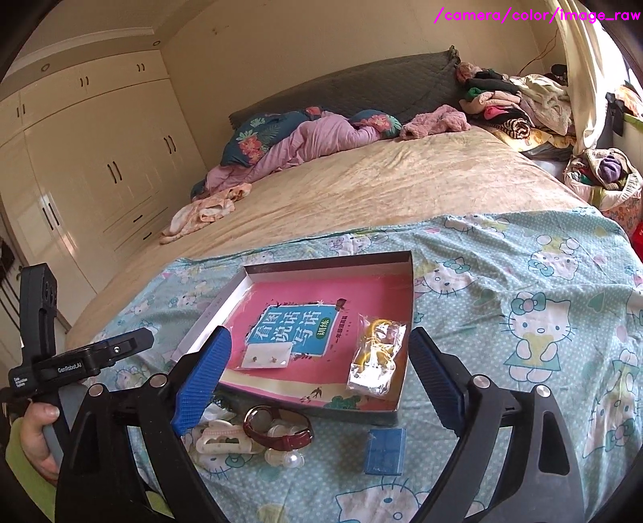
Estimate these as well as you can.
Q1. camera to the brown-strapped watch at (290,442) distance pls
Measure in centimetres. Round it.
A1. Close to 17 cm.

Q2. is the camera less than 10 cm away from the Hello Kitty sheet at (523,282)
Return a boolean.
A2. false

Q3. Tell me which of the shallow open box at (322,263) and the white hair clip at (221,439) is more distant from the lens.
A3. That's the shallow open box.

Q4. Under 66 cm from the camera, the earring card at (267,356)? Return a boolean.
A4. true

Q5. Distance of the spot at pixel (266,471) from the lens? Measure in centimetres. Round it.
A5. Roughly 17 cm from the viewpoint.

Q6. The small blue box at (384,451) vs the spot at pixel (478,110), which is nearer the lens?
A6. The small blue box at (384,451), it seems.

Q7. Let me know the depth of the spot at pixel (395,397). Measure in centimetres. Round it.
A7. It's roughly 18 cm from the lens.

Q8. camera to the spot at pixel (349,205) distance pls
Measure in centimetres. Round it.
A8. I'd estimate 62 cm.

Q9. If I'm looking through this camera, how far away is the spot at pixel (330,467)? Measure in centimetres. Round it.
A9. It's roughly 17 cm from the lens.

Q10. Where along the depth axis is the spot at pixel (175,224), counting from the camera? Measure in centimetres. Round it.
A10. Roughly 106 cm from the viewpoint.

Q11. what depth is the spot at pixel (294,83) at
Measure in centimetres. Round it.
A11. That's 183 cm.

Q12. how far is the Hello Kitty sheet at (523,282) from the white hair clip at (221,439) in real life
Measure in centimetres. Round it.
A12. About 40 cm, straight-line.

